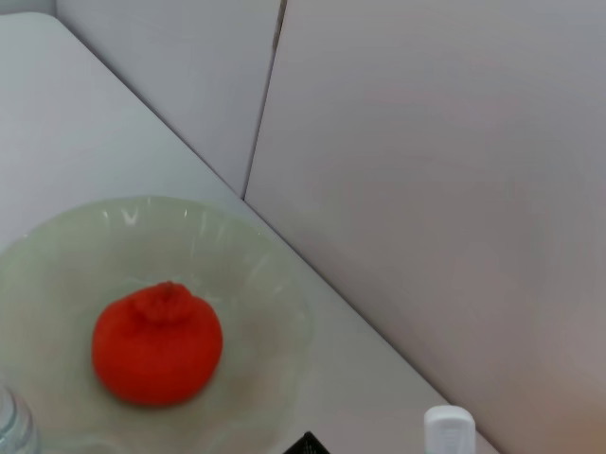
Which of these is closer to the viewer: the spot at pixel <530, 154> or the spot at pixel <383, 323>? spot at pixel <530, 154>
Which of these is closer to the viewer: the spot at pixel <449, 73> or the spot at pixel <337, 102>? spot at pixel <449, 73>
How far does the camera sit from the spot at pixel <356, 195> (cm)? 44.6
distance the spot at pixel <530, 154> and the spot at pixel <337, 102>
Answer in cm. 15.1
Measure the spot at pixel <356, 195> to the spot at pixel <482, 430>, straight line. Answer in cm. 20.5
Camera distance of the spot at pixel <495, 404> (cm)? 42.2
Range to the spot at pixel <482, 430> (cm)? 44.2
